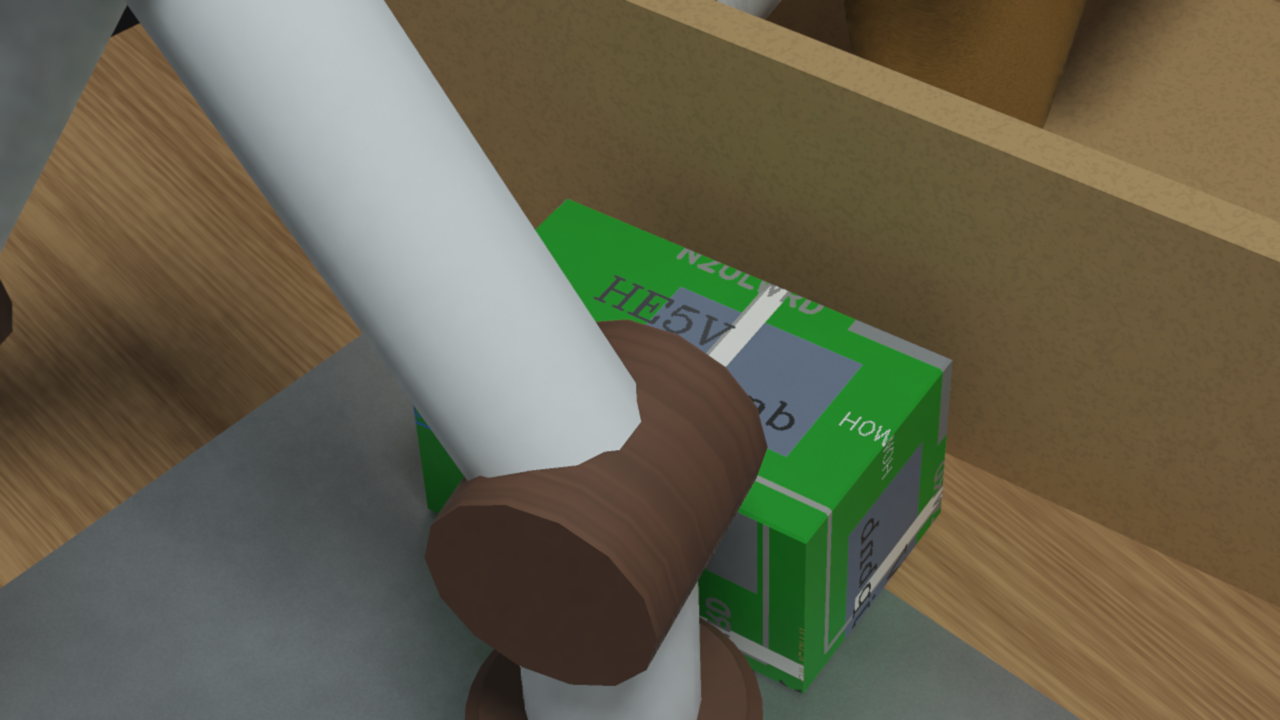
Compared with pixel [691, 346], pixel [453, 36] is farther from the lens by 0.178 m.
The camera is separated from pixel [741, 51] by 0.681 m.
In this photo, of pixel [1258, 90] and pixel [725, 445], the more distant one is pixel [1258, 90].
Given pixel [796, 421] and pixel [171, 75], the farther one from the lens is pixel [171, 75].
Taking depth into account, pixel [171, 75] and pixel [725, 445] are 0.374 m apart.
